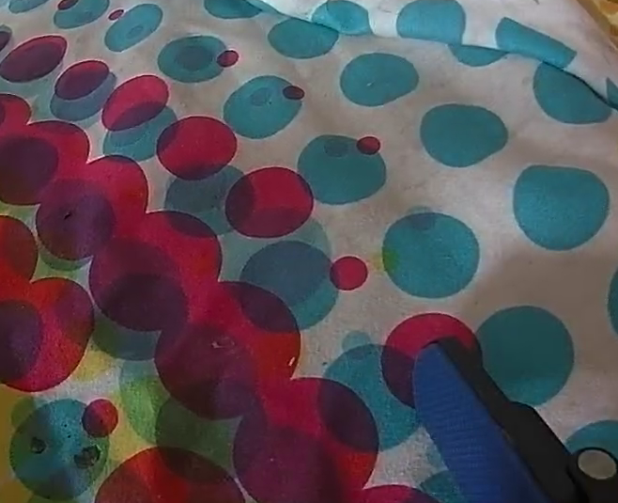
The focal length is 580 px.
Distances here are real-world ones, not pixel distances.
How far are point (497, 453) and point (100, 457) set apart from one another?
83 mm

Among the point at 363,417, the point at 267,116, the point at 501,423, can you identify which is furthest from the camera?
the point at 267,116

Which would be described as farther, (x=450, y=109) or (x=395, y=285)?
(x=450, y=109)

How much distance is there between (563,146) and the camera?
14.3 cm

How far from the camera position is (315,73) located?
18.1 centimetres

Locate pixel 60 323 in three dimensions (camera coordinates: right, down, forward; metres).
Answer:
(-0.061, 0.019, 0.136)

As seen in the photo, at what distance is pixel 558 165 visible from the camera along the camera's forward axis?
142 mm

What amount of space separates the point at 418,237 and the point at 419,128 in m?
0.035

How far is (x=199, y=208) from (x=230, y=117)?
0.113 ft

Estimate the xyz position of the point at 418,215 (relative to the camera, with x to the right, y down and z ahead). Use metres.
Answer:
(0.029, -0.009, 0.150)

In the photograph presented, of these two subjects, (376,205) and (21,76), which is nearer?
(376,205)

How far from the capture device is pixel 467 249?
5.62 inches

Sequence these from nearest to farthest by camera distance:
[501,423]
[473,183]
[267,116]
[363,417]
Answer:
[501,423]
[363,417]
[473,183]
[267,116]

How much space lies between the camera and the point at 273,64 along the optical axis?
184 millimetres

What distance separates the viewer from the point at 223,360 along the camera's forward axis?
0.430ft

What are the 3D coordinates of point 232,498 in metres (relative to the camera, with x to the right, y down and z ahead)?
(-0.014, 0.052, 0.114)

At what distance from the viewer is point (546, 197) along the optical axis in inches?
5.52

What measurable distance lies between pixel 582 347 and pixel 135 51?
6.70 inches

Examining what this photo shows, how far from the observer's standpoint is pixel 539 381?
4.86 inches

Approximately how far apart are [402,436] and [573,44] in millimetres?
116

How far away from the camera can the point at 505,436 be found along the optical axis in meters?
0.085

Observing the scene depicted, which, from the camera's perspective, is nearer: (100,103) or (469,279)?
(469,279)

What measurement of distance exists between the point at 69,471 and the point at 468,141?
0.430ft
